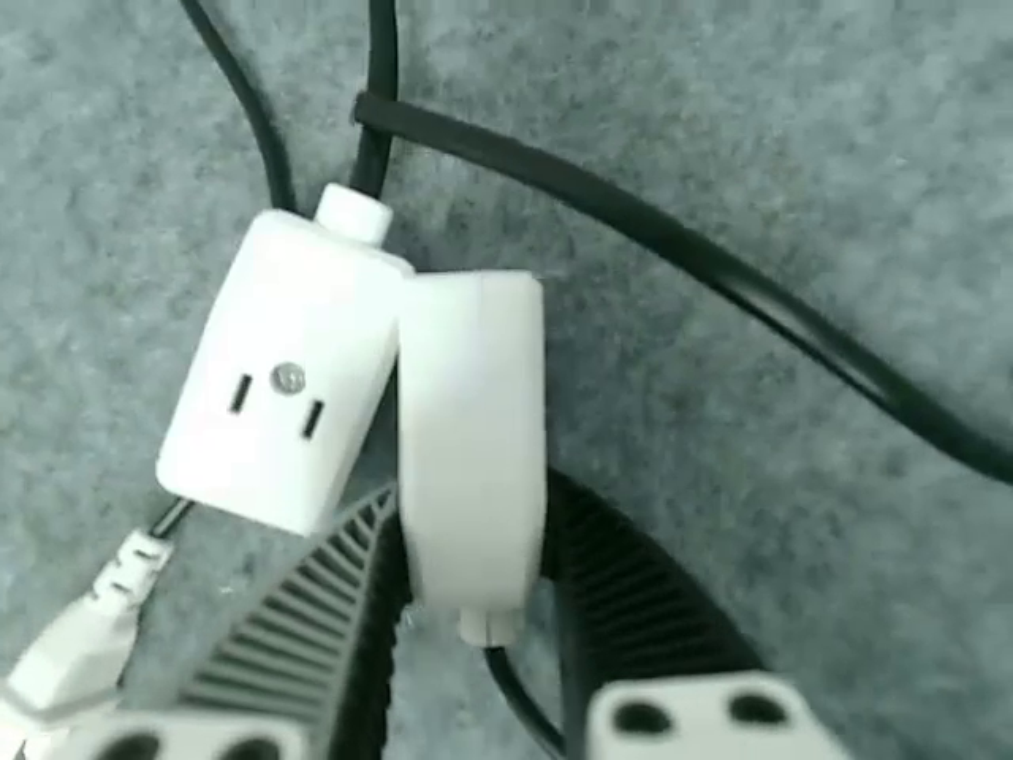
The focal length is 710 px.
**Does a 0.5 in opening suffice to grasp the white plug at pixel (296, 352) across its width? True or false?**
False.

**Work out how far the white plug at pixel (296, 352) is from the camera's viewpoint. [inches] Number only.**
4.3

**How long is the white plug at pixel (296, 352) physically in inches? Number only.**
2.1

